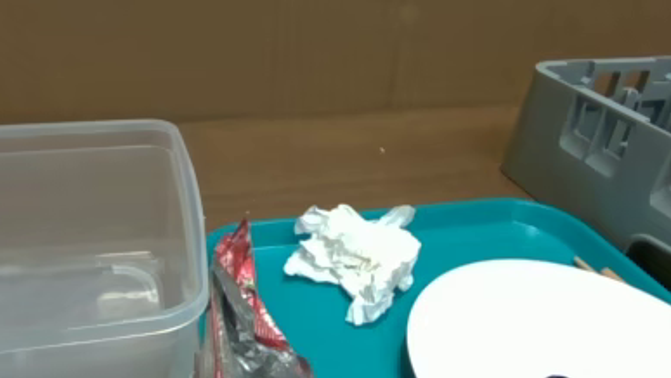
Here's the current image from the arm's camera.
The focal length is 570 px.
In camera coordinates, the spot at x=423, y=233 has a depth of 0.451 meters.
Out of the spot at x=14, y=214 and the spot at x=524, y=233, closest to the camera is the spot at x=14, y=214.
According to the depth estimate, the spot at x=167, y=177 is 0.329 meters from the camera.
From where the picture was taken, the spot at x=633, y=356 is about 0.350 meters away.
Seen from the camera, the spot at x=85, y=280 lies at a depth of 0.353 meters.
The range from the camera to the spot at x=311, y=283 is 0.380 meters.
